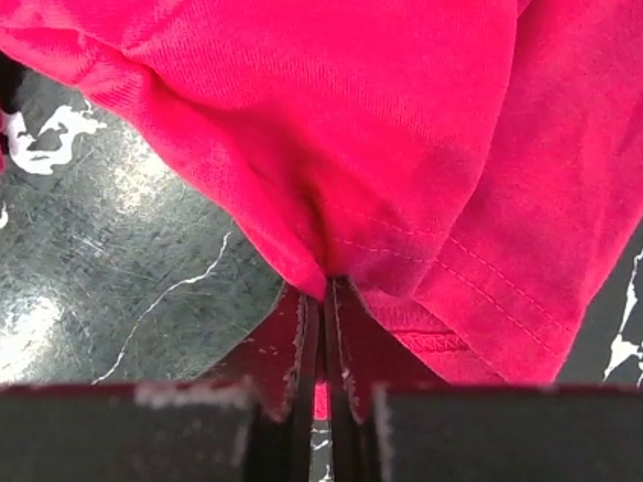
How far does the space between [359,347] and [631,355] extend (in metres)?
0.11

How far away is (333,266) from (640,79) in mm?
74

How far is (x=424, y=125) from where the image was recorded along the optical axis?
0.366 ft

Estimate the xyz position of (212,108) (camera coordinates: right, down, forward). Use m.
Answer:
(-0.020, -0.024, 0.108)

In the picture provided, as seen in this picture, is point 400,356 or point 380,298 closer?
point 400,356

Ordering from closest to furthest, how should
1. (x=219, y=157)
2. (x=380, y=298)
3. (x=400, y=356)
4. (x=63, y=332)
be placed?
(x=400, y=356) < (x=219, y=157) < (x=380, y=298) < (x=63, y=332)

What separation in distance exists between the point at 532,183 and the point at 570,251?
0.067 feet

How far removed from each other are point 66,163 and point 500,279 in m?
0.10

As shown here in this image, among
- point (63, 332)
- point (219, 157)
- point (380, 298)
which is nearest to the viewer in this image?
point (219, 157)

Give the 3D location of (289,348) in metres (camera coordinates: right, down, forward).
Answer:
(-0.005, 0.016, 0.093)

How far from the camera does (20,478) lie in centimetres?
3.2

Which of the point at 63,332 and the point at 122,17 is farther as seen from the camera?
the point at 63,332

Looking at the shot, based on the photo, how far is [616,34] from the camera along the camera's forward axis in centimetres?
11.2

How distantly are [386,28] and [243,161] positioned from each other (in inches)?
1.44

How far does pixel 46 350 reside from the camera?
16.3 cm

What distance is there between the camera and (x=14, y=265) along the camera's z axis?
0.492ft

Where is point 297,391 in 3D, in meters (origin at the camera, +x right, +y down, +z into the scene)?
(-0.003, 0.019, 0.077)

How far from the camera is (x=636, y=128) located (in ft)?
0.40

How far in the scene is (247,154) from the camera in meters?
0.12

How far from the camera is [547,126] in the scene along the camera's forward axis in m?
0.12

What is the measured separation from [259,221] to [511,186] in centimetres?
5.5

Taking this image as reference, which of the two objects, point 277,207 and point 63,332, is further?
point 63,332

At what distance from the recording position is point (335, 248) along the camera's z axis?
126mm
